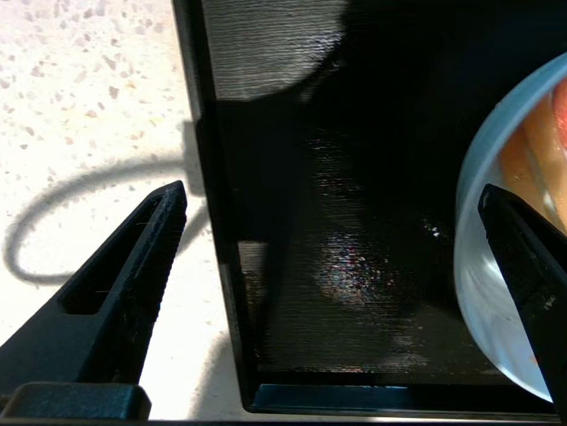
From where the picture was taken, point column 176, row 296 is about 7.7 in away.
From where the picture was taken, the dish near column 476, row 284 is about 5.2 in away.
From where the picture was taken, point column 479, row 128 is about 5.4 in away.
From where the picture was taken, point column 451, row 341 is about 6.9 in away.
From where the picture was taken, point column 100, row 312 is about 3.1 in away.
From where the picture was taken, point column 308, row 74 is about 5.6 in away.
